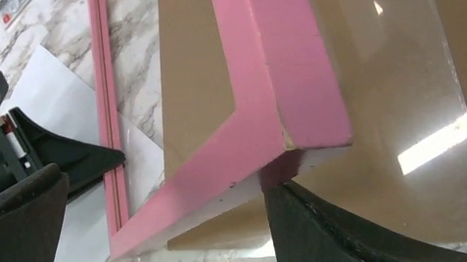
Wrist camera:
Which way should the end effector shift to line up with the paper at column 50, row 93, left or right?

Left.

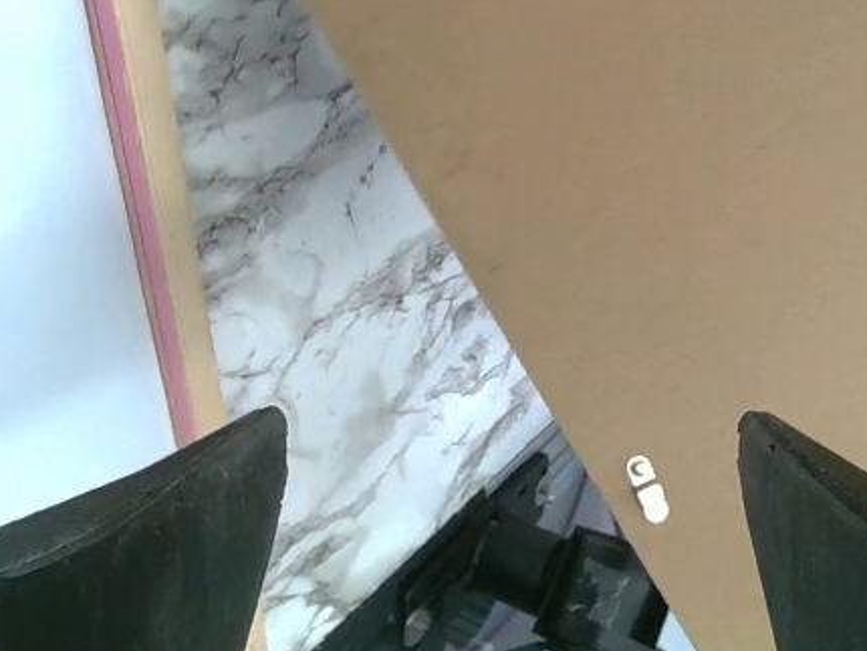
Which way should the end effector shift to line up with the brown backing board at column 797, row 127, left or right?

Right.

